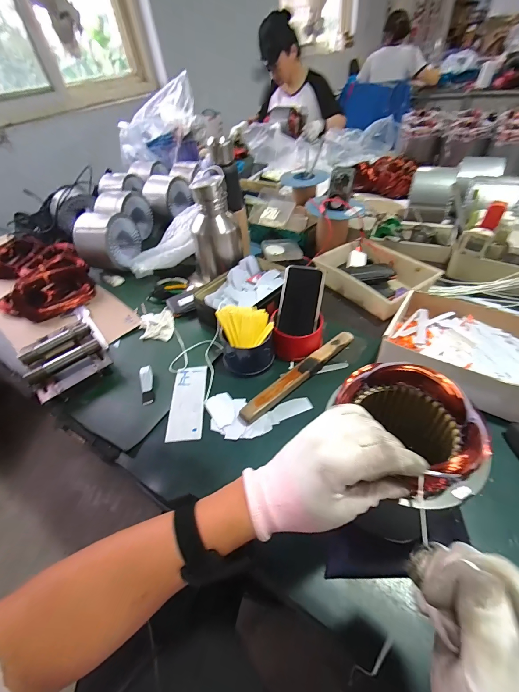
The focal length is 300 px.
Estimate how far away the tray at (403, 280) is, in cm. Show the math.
Opposite edges: (313, 260), (441, 274)
Actual span ≈ 31.2 cm
Span in pixels = √((441 - 313)² + (274 - 260)²) = 129 px
Distance = focal length × actual span / span in pixels = 300 × 31.2 / 129 = 72.6 cm
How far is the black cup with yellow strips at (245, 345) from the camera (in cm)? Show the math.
Opposite edges: (245, 307), (245, 377)
Actual span ≈ 13.2 cm
Span in pixels = 377 - 307 = 70 px
Distance = focal length × actual span / span in pixels = 300 × 13.2 / 70 = 56.6 cm
